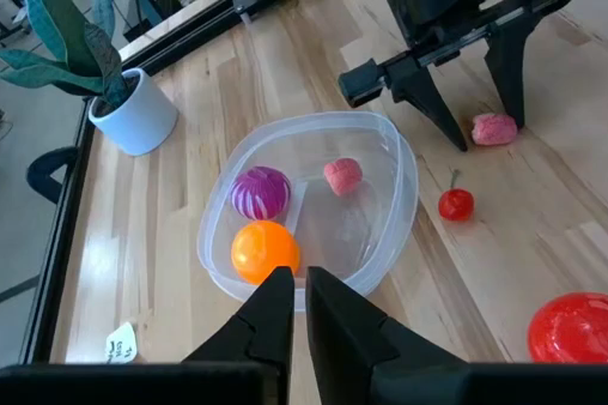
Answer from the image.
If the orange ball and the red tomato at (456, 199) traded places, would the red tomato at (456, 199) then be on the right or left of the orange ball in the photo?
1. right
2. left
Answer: 2.
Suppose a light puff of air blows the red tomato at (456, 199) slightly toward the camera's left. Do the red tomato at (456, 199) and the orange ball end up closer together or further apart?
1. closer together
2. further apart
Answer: 1.
